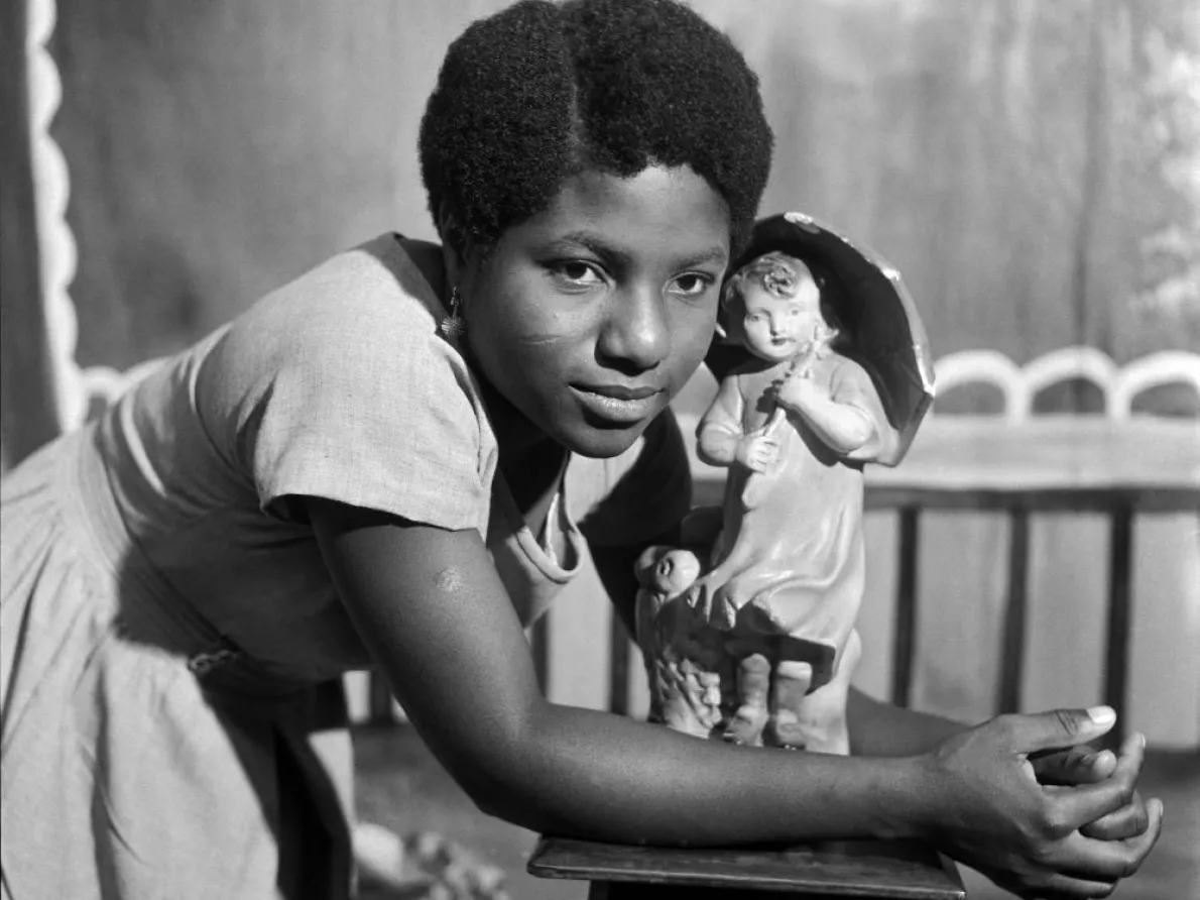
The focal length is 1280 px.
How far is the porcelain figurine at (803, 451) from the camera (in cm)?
85.0
